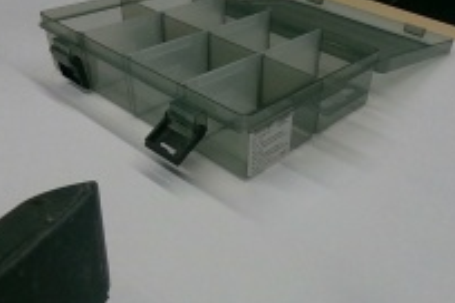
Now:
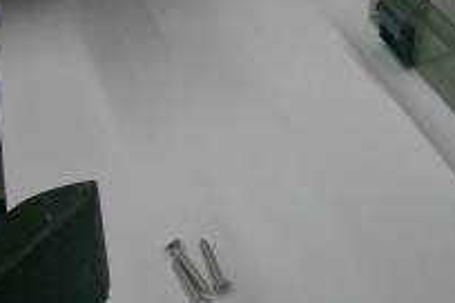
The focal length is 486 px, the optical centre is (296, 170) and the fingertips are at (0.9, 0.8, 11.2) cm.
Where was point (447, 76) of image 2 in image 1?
[119, 90]
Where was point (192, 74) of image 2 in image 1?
out of view
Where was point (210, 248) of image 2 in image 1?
out of view
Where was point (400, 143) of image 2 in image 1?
[83, 134]
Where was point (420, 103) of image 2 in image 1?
[98, 109]
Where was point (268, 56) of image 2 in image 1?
out of view
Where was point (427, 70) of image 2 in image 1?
[104, 90]
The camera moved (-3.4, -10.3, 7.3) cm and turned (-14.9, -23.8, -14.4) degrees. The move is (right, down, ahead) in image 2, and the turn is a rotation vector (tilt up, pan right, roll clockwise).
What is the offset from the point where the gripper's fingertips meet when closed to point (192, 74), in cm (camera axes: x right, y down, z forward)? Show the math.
In image 1: out of view, so can't triangulate
Depth by eye ≈ 25.5 cm
Right of the camera = (x − centre x) × depth / focal length = (192 − 296) × 25.5 / 486 = -5.5 cm
Down from the camera = (y − centre y) × depth / focal length = (74 − 170) × 25.5 / 486 = -5.0 cm
From the fingertips = (right, down, depth) − fingertips = (-5.5, -5.0, 25.5) − (0.9, 0.8, 11.2) = (-6.4, -5.8, 14.3) cm
Between the fingers? no
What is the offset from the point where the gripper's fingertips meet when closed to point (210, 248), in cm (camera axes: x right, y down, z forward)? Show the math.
In image 1: out of view, so can't triangulate
Depth by eye ≈ 19.3 cm
Right of the camera = (x − centre x) × depth / focal length = (210 − 296) × 19.3 / 486 = -3.4 cm
Down from the camera = (y − centre y) × depth / focal length = (248 − 170) × 19.3 / 486 = 3.1 cm
From the fingertips = (right, down, depth) − fingertips = (-3.4, 3.1, 19.3) − (0.9, 0.8, 11.2) = (-4.3, 2.3, 8.1) cm
Between the fingers? no
